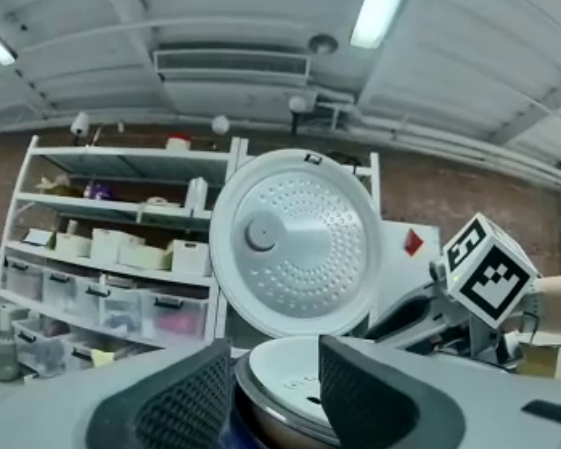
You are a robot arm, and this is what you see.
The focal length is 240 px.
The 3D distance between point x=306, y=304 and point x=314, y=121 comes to 2.28 meters.
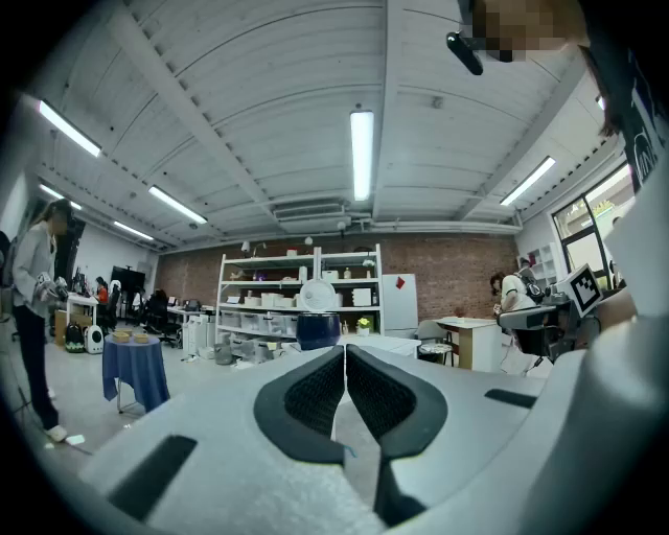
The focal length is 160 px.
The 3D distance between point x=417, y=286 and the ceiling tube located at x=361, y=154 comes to 2.44 meters.
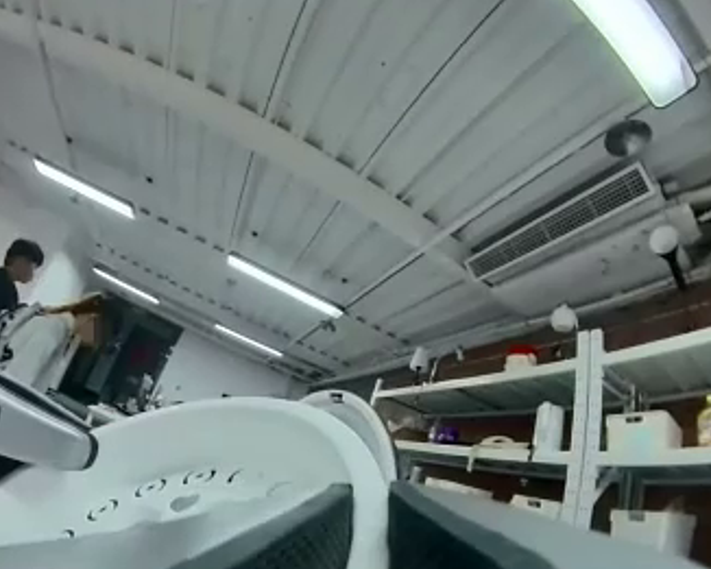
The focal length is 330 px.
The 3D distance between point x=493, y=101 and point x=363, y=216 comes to 1.26 meters.
